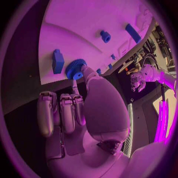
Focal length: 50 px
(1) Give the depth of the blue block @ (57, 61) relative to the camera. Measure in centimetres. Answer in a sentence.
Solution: It's 5.1 centimeters away.
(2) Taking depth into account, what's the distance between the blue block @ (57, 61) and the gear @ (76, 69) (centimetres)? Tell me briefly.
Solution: Around 6.1 centimeters, point to point.
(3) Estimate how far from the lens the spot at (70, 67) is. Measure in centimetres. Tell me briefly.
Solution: Maybe 10.1 centimeters.
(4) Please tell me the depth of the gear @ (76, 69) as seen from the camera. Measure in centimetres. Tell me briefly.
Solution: About 11.0 centimeters.
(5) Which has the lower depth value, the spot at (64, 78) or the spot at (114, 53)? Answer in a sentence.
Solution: The spot at (64, 78) is closer.
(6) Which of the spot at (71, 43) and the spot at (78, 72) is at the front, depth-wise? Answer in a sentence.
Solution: The spot at (71, 43) is closer.
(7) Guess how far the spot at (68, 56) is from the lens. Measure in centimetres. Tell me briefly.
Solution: Around 8.3 centimeters.
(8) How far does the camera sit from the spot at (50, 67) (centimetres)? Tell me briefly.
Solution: 7.7 centimeters, roughly.
